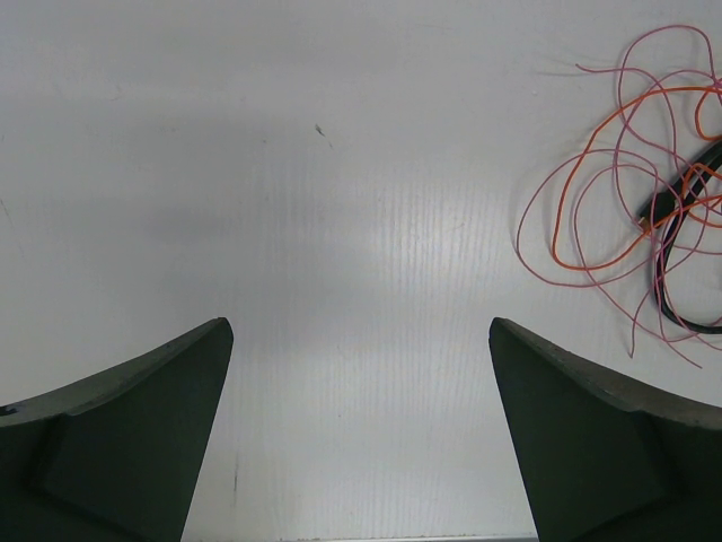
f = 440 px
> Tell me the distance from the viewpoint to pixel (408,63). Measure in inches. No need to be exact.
Approximately 10 in.
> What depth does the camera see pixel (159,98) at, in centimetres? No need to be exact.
It's about 25 cm away.
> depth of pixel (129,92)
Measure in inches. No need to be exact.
It's about 10 in away.
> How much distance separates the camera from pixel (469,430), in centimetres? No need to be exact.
Maybe 30 cm.
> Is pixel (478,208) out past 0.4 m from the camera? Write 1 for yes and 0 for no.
0
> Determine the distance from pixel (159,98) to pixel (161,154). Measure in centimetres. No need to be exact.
approx 3 cm
